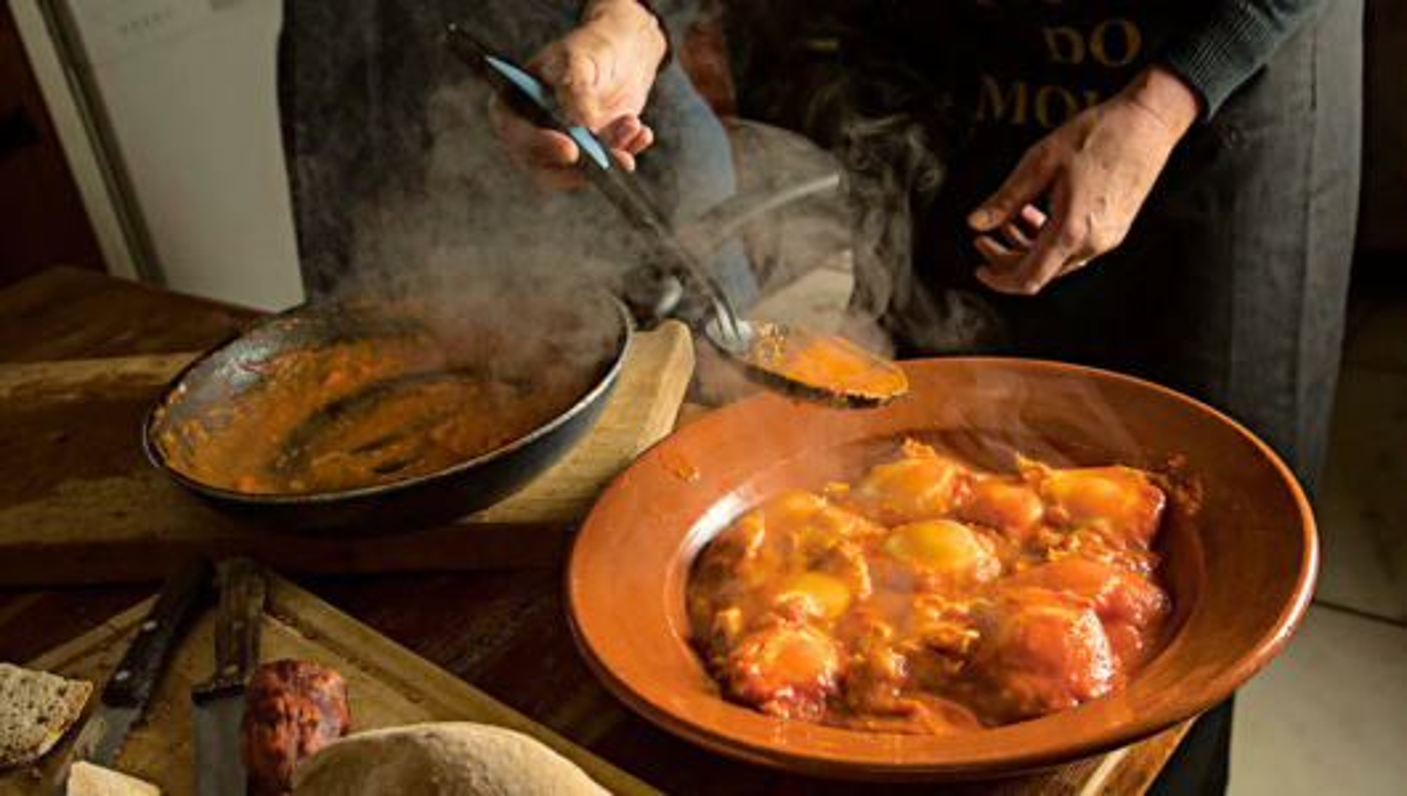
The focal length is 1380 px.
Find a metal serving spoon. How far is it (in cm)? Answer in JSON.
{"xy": [726, 327], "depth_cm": 76.2}
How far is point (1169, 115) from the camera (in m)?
0.85
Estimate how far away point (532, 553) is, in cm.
77.2
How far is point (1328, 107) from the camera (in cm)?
94.7
